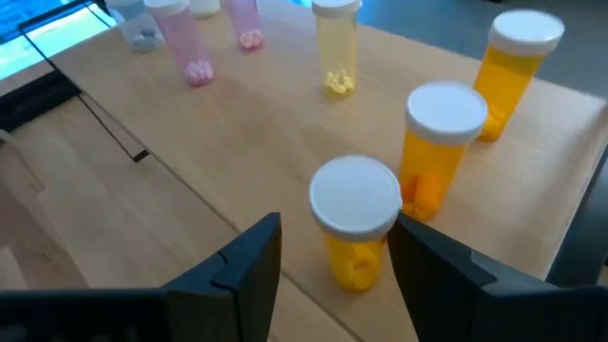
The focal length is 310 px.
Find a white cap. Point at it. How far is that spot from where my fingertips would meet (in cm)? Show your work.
Where the fingertips would meet: pixel (339, 224), depth ≈ 10.9 cm
White cap: pixel (353, 191), depth ≈ 9.1 cm
Ahead = object depth - fingertip depth = 9.1 - 10.9 = -1.8 cm
Right of the fingertips ≈ 0.2 cm
Down from the fingertips ≈ -1.3 cm
Straight-line distance = √(ahead² + right² + down²) = √((-1.8)² + 0.2² + (-1.3)²) = 2.2 cm
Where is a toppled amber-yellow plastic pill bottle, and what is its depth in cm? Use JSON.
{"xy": [526, 31], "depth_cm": 12.8}
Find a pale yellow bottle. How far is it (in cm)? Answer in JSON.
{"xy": [336, 74], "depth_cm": 19.9}
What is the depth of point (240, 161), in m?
0.184
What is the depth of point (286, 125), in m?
0.198
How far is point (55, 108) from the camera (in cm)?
49.7
